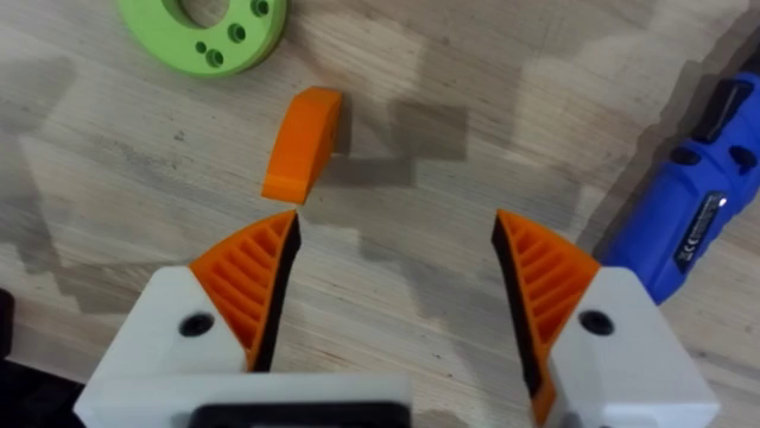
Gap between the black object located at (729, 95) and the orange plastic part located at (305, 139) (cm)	19.6
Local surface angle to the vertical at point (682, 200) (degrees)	49
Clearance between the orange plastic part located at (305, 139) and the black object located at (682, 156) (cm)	19.2
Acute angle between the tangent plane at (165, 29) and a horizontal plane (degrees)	2
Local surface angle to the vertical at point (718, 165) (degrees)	67
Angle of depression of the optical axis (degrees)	66
